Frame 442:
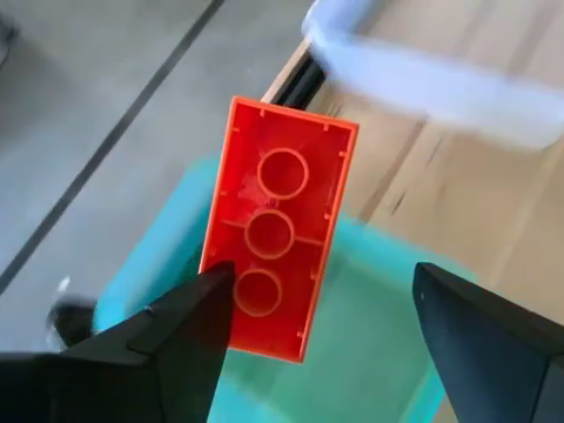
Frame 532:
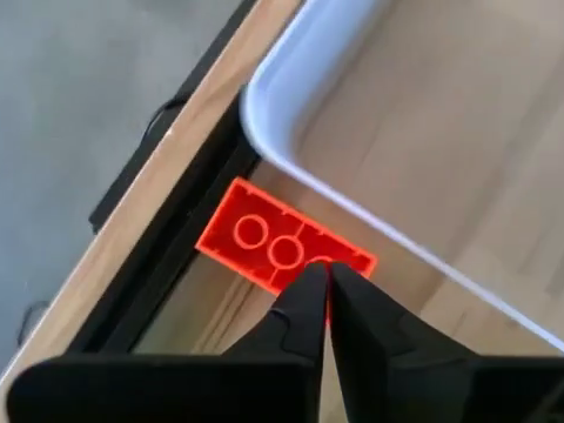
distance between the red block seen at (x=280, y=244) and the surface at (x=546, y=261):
10.9 cm
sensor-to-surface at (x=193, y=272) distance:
17.0 cm
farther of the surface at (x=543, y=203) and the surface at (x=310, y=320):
The surface at (x=543, y=203)
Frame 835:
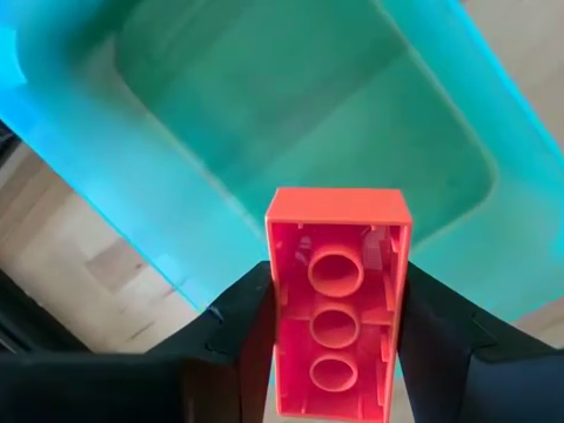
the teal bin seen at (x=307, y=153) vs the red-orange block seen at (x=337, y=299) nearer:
The red-orange block
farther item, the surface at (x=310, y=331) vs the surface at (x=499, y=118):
The surface at (x=499, y=118)
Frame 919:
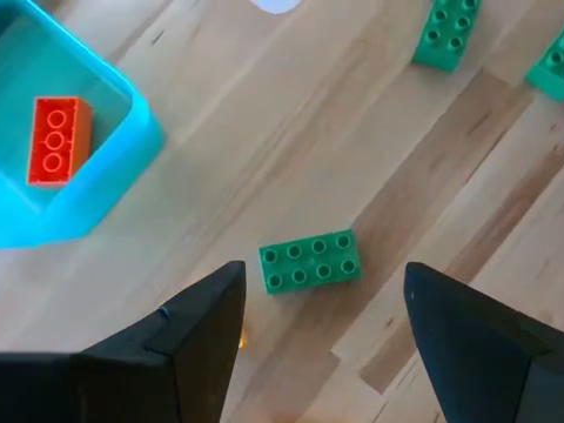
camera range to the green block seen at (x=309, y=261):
24.5 cm
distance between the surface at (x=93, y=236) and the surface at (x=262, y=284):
13.2 cm
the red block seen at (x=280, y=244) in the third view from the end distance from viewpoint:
14.3 cm
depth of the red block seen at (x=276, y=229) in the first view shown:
10.7 cm
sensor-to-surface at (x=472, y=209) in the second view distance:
15.5 cm
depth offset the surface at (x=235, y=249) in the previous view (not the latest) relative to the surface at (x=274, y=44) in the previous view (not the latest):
3.7 cm
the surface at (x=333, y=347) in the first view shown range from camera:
23.8 cm
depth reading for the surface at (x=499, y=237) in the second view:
15.3 cm
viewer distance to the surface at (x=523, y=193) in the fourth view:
25.7 cm
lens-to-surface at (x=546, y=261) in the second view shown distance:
15.0 cm
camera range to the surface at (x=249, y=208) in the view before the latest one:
19.7 cm
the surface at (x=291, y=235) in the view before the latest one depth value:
9.1 cm
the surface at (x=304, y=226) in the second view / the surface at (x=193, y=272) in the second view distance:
5.8 cm
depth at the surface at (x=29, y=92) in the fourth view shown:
30.7 cm
